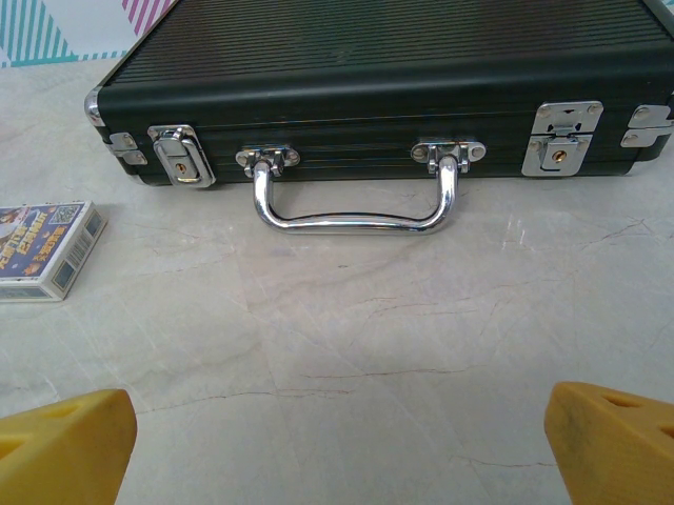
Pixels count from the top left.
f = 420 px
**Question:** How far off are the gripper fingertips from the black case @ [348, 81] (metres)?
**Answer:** 0.152

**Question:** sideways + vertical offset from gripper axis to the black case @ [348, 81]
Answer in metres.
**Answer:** 0.005 right, 0.060 up

